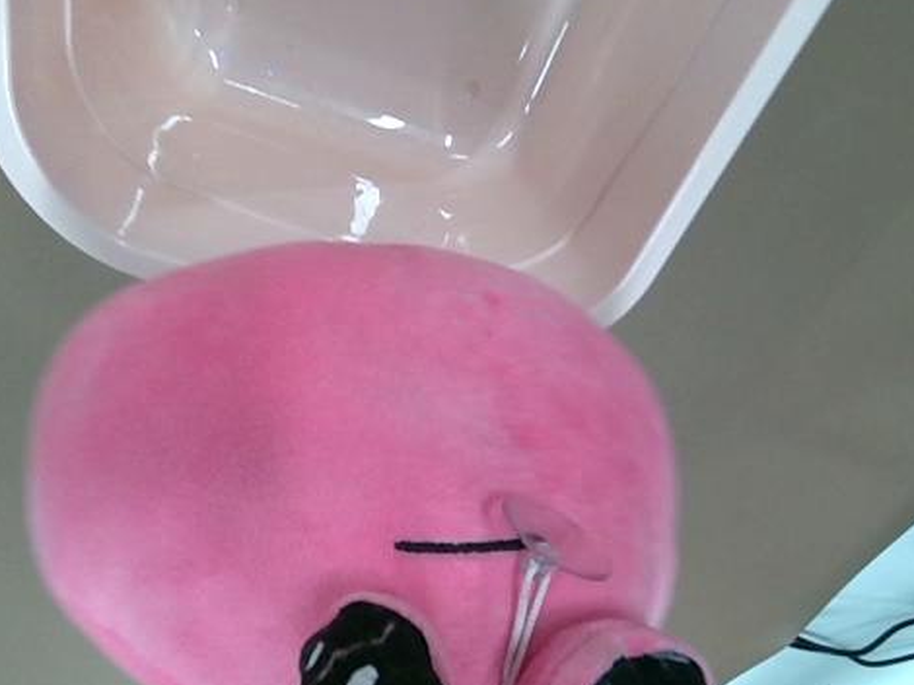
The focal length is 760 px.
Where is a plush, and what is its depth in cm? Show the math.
Position in the image: (354, 487)
Endpoints: (75, 621), (674, 525)
Apparent span = √((674 − 75)² + (621 − 525)²) = 607 px
True span ≈ 16.8 cm
Distance = focal length × true span / apparent span = 760 × 16.8 / 607 = 21.0 cm
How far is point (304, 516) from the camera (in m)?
0.191
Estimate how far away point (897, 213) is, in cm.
43.7
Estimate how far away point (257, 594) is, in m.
0.186
